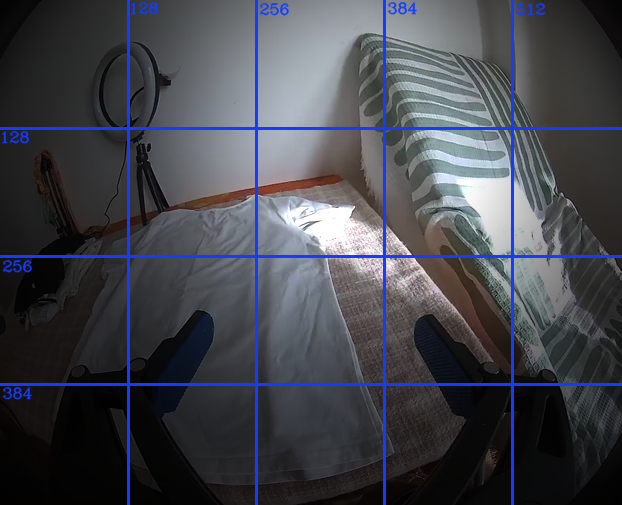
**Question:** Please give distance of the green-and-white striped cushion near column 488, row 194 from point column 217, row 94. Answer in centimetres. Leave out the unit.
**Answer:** 65.8

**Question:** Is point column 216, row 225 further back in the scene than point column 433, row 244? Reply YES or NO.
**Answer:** YES

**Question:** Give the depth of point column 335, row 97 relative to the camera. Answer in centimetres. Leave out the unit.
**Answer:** 53.0

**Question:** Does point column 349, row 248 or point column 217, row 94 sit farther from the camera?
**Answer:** point column 217, row 94

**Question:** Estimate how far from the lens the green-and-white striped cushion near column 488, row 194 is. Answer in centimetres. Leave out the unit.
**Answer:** 40.4

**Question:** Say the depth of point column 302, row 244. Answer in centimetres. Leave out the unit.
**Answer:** 40.6

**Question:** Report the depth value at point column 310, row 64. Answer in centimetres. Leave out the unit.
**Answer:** 46.5

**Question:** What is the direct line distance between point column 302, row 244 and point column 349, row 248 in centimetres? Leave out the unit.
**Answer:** 7.8

